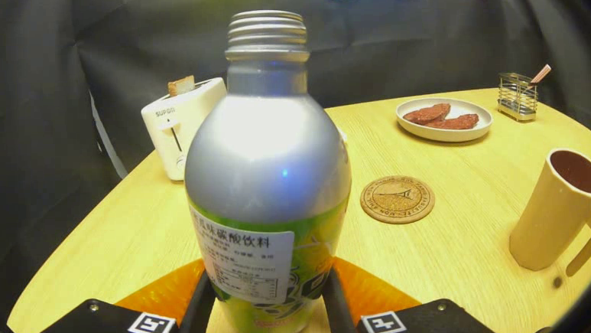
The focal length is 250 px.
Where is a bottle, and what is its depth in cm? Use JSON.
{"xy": [267, 170], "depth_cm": 7.3}
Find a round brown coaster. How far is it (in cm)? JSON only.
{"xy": [397, 197], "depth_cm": 25.8}
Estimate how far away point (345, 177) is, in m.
0.086
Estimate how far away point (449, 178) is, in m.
0.262
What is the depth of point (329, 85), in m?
0.669
